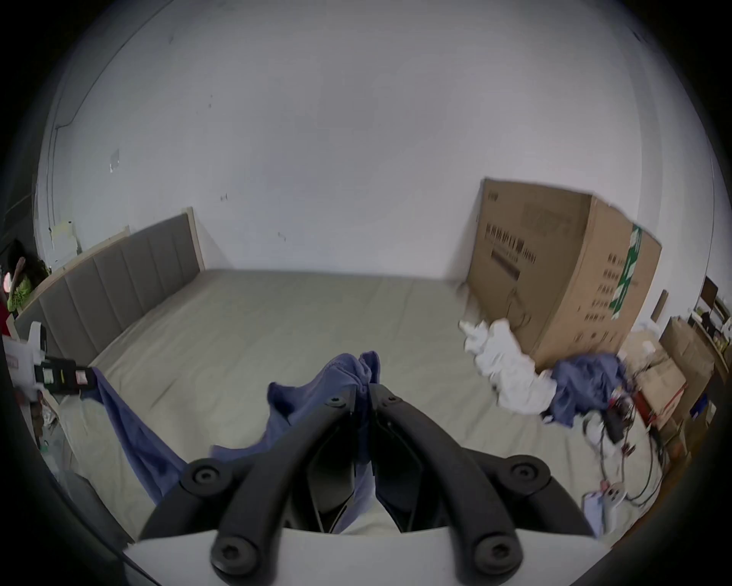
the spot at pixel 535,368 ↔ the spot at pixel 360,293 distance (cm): 67.9
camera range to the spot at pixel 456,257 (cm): 97.7
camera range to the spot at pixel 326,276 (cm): 100.8
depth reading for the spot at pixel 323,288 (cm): 90.1
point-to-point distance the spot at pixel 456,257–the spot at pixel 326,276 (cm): 62.8
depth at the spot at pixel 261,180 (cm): 87.0
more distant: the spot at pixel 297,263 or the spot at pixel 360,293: spot at pixel 297,263
